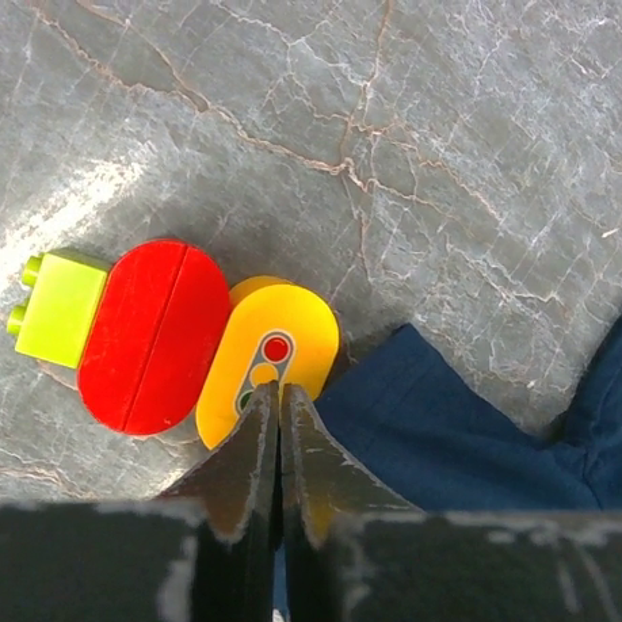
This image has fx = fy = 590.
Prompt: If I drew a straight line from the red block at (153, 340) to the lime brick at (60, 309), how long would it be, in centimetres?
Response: Roughly 3 cm

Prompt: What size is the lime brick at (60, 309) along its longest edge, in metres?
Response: Roughly 0.03 m

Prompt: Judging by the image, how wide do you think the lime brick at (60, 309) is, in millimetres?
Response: Roughly 19 mm

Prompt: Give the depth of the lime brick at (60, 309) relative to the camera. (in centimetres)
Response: Roughly 17 cm

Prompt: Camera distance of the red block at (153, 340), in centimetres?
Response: Roughly 18 cm

